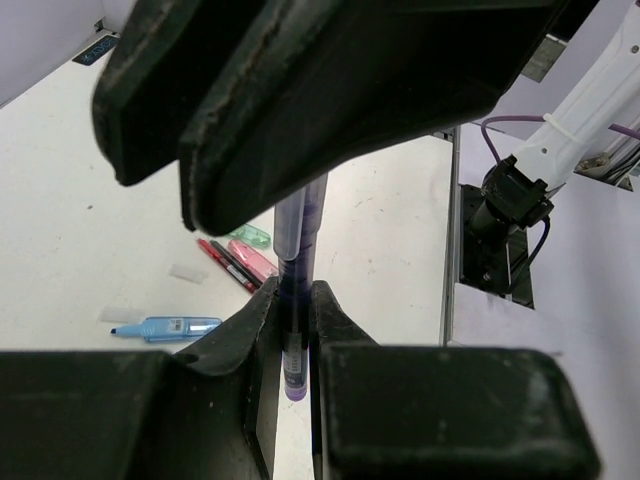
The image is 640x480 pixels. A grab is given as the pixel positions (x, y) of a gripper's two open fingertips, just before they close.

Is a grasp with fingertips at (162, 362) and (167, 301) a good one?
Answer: Yes

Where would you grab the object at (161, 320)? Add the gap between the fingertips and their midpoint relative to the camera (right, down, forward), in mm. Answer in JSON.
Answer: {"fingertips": [[161, 351], [165, 311]], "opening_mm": 47, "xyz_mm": [-164, 96, 430]}

